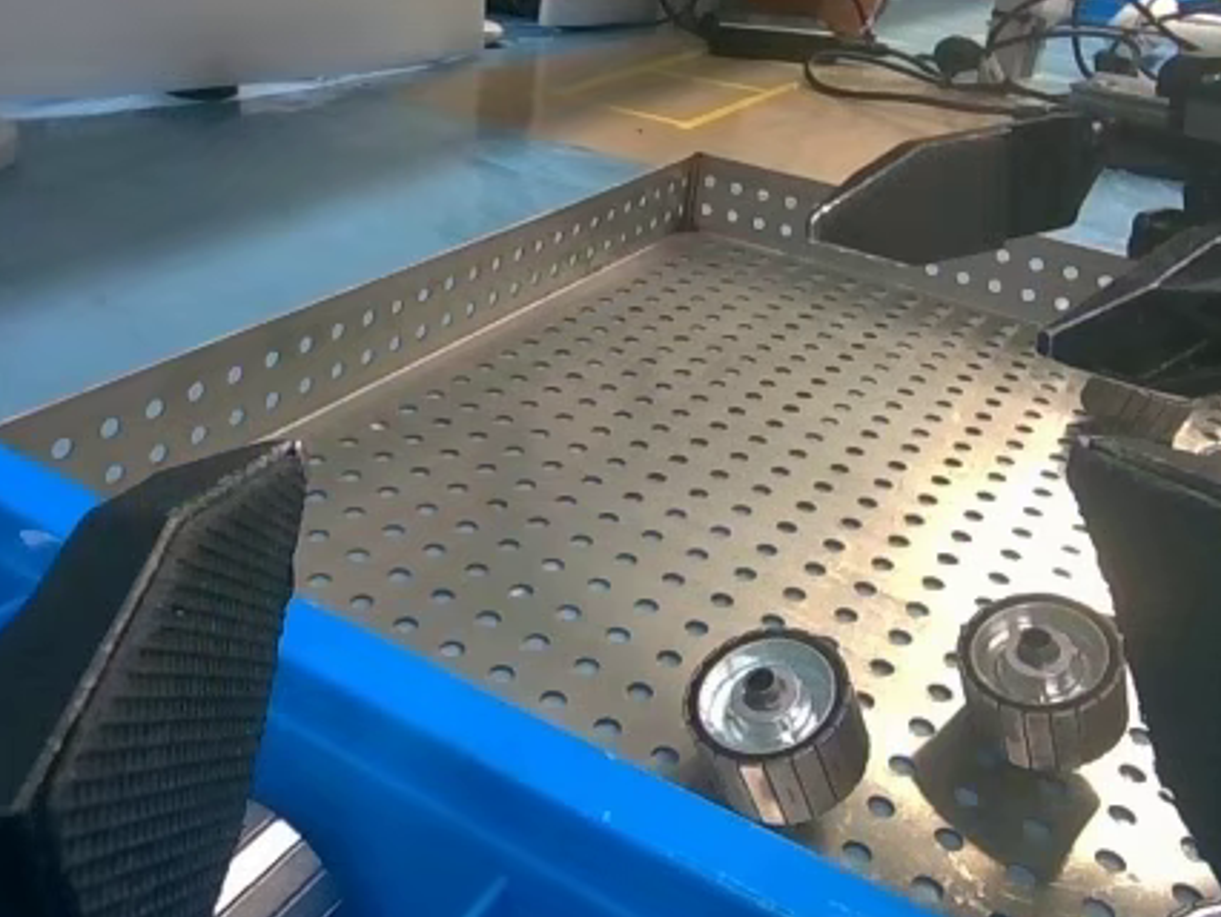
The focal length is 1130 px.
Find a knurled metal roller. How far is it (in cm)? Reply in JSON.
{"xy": [1038, 657], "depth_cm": 25.4}
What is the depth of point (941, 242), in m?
0.255
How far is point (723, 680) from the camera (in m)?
0.242
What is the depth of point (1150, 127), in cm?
24.5
